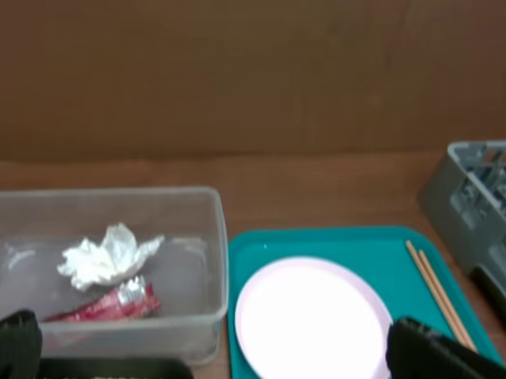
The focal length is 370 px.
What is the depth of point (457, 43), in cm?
55.4
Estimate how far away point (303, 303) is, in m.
0.465
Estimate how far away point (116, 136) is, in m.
0.662
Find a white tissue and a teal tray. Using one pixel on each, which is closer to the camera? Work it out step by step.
White tissue: at (104, 263), depth ≈ 45.6 cm
Teal tray: at (367, 249), depth ≈ 53.3 cm
Depths: 45.6 < 53.3
Answer: white tissue
